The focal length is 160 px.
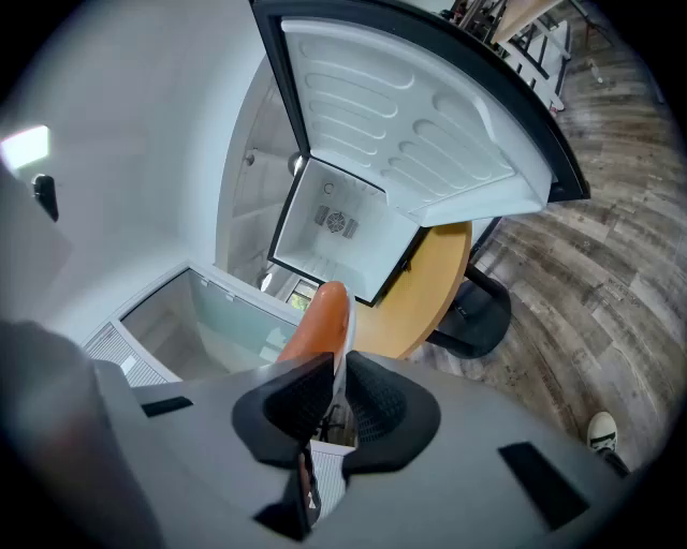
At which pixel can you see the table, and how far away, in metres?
(429, 288), 0.403 metres

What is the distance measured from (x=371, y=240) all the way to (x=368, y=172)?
0.397m

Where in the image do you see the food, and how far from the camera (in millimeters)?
[319,321], 121 millimeters

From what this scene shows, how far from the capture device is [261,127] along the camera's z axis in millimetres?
2047

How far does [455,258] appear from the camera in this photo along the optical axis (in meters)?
0.350

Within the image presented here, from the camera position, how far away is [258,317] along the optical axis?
1.508 m

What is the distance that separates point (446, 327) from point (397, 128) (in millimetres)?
1325

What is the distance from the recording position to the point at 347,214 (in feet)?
2.370

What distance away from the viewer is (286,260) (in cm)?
60.7

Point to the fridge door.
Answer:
(420,117)

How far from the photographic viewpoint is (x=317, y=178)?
0.596m

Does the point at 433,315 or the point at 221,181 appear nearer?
the point at 433,315

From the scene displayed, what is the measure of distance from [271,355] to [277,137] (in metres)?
3.690

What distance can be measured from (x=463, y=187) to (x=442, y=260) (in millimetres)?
198

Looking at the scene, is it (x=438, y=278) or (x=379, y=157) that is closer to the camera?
(x=379, y=157)

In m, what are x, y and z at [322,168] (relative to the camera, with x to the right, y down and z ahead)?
(-0.076, -0.408, 0.586)

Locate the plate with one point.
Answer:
(341, 353)

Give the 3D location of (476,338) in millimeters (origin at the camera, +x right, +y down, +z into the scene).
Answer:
(850, 428, 813)

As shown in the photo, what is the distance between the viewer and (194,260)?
54.44 inches

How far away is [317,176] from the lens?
583 millimetres

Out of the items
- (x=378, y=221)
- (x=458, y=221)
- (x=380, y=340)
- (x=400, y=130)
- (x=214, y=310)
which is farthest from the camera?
(x=214, y=310)
